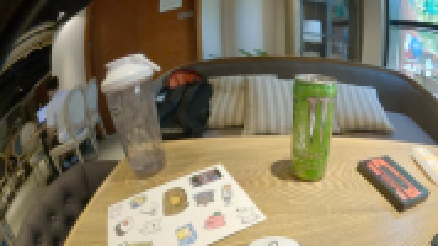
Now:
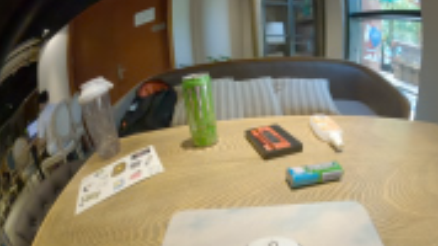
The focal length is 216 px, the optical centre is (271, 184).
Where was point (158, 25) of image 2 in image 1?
[185, 13]
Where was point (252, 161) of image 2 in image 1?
[384, 210]
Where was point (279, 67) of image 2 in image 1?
[326, 69]
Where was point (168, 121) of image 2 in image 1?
[205, 118]
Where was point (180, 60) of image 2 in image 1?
[209, 50]
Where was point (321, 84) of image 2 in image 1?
[371, 93]
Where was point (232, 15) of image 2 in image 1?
[266, 9]
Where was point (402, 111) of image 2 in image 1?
out of view
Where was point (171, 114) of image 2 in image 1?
[207, 110]
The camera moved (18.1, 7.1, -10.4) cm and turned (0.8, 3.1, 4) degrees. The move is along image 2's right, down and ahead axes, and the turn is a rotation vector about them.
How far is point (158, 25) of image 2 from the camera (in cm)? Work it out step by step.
In image 1: (185, 13)
Lens distortion: too large to triangulate
Depth: about 200.0 cm
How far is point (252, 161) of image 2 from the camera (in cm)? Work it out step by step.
In image 1: (384, 210)
Lens distortion: too large to triangulate
Depth: about 38.4 cm
